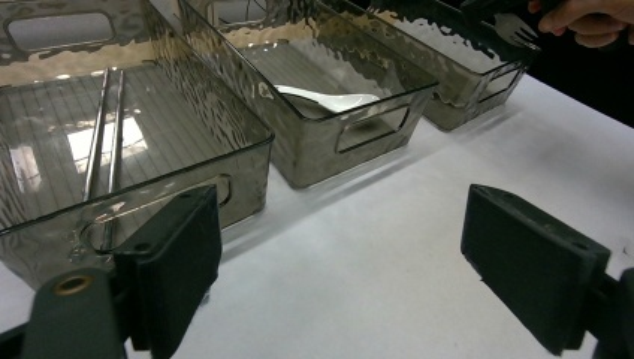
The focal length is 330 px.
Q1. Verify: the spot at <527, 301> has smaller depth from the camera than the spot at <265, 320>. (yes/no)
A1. Yes

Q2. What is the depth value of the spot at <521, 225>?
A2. 75 mm

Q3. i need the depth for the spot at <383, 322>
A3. 215 mm

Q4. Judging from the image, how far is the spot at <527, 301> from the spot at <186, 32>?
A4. 406 mm

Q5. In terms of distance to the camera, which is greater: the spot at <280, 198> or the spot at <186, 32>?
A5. The spot at <186, 32>

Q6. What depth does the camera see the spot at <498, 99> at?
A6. 414 mm

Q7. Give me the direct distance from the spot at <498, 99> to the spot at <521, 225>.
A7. 403 mm

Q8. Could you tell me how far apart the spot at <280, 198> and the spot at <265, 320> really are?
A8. 101 mm

